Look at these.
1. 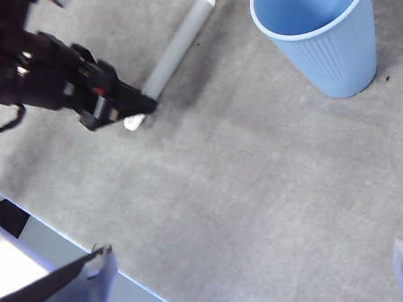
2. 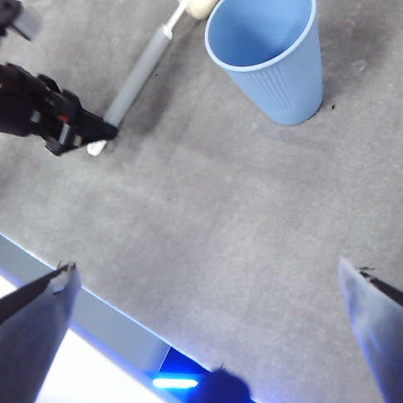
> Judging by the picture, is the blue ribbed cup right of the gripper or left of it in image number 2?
right
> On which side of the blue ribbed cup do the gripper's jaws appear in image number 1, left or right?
left
